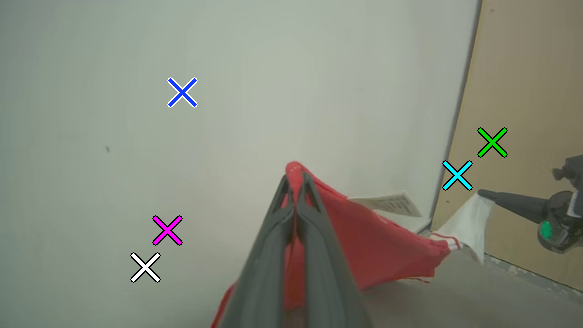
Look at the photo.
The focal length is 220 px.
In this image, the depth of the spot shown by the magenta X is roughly 15.2 inches.
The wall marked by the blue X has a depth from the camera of 14.1 inches.
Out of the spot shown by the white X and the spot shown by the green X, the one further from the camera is the spot shown by the green X.
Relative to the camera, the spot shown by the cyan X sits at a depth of 41.9 inches.
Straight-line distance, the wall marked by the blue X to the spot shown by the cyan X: 48.2 inches.
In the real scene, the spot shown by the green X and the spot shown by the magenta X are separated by 49.5 inches, point to point.
